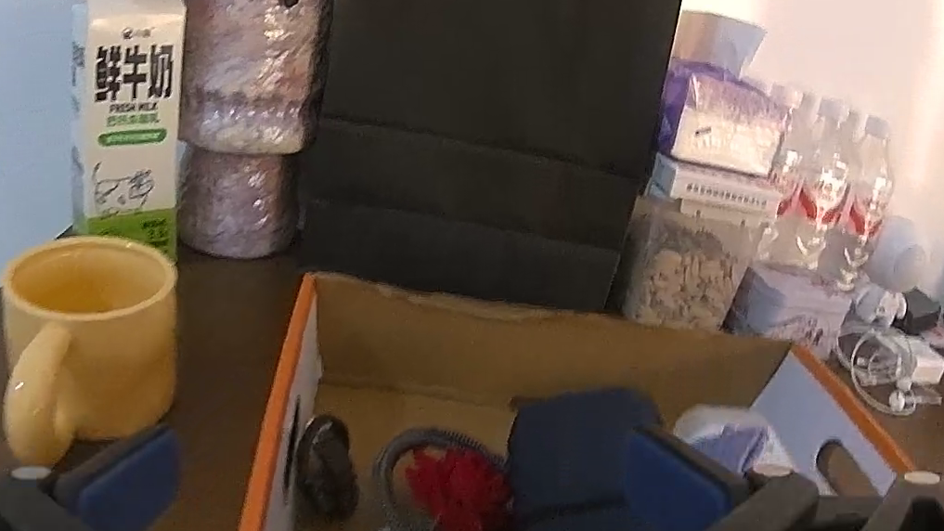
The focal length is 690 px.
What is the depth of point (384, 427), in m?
0.389
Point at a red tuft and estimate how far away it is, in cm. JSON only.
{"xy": [455, 496], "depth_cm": 29.4}
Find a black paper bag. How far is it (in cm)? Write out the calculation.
Position in the image: (483, 106)
Endpoints: (326, 61), (657, 130)
Span in pixels = sqrt((657 - 326)**2 + (130 - 61)**2) = 338 px
Physical span ~ 26.0 cm
Distance from the camera = focal length * physical span / span in pixels = 690 * 26.0 / 338 = 53.1 cm
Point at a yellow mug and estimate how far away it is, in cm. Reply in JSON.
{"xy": [93, 347], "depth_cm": 30.7}
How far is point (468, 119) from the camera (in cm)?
51.8
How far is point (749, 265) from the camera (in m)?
0.549
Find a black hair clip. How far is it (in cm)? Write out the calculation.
Position in the image: (329, 468)
Endpoints: (315, 417), (333, 523)
Span in pixels = sqrt((333 - 315)**2 + (523 - 417)**2) = 108 px
Physical span ~ 5.2 cm
Distance from the camera = focal length * physical span / span in pixels = 690 * 5.2 / 108 = 33.2 cm
